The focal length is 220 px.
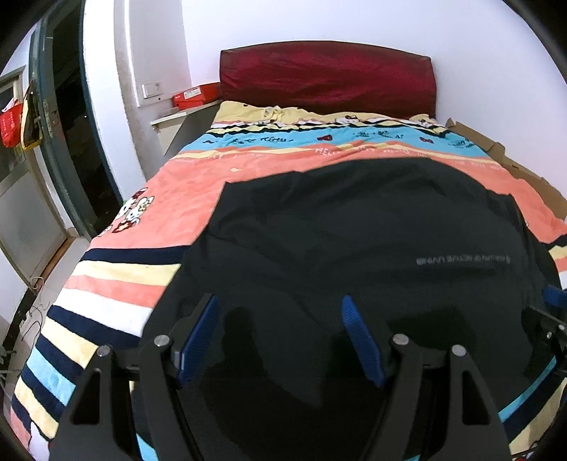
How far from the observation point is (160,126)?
0.961m

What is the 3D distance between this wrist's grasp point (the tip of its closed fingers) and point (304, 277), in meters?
0.024

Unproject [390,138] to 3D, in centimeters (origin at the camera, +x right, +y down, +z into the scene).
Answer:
(46.5, -42.1, 76.3)

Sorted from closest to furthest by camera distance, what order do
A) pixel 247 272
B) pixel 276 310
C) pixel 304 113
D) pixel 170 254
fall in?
pixel 276 310, pixel 247 272, pixel 170 254, pixel 304 113

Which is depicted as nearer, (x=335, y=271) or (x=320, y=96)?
(x=335, y=271)

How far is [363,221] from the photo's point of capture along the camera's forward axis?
158 millimetres

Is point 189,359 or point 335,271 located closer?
point 189,359

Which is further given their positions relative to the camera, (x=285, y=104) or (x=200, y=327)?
(x=285, y=104)

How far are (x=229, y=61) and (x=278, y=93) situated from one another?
1.321ft

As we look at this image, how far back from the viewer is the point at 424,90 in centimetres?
94.3

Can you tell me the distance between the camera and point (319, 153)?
652 mm

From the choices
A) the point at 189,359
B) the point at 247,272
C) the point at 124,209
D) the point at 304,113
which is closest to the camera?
the point at 189,359

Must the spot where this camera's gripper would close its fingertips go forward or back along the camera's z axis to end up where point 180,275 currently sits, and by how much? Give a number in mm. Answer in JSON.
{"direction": "forward", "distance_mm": 37}

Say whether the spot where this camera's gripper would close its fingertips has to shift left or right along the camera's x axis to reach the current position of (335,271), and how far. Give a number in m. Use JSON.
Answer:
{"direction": "right", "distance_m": 0.037}

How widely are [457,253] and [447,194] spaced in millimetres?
66

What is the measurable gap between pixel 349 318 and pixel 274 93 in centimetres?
135.6

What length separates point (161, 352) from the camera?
60 mm

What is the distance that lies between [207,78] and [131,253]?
144.7 cm

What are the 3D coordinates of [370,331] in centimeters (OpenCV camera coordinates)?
(3.6, 3.7, 7.5)

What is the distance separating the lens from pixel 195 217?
387mm

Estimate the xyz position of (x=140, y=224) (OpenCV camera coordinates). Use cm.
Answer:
(-30.9, -3.1, 41.1)

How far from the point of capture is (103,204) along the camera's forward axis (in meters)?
1.157

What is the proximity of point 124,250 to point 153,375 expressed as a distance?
0.392 metres

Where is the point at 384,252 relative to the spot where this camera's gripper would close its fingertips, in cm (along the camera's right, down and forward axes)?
(7.1, -2.5, 0.6)

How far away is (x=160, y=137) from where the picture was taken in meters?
1.005

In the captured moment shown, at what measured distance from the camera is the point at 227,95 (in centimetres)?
113.0

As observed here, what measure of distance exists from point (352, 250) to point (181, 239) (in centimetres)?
29.2
